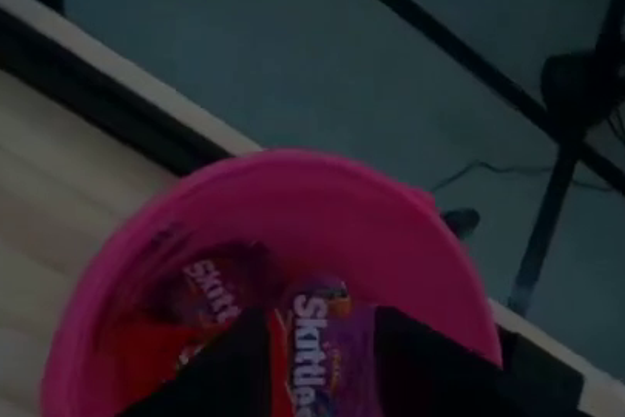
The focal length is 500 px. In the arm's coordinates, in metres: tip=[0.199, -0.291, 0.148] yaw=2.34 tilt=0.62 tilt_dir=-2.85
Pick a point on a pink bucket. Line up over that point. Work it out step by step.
Pink bucket: at (303, 201)
Where the gripper would land: (202, 331)
Error right in the image ≈ 0.022 m
Error up in the image ≈ 0.048 m
Image right, in the arm's axes = (cos(yaw), sin(yaw)) = (cos(2.34), sin(2.34)) = (-0.696, 0.718)
Image up, in the arm's axes = (-sin(yaw), cos(yaw)) = (-0.718, -0.696)
Move = error right × image right + error up × image up = 0.022 × (-0.696, 0.718) + 0.048 × (-0.718, -0.696) = (-0.050, -0.018) m
Goal = tip + move = (0.199, -0.291) + (-0.050, -0.018) = (0.149, -0.309) m
Length of the move = √((-0.050)² + (-0.018)²) = 0.053 m
Lined up to begin with (within 0.02 m)? 0.053 ≥ 0.02, so no
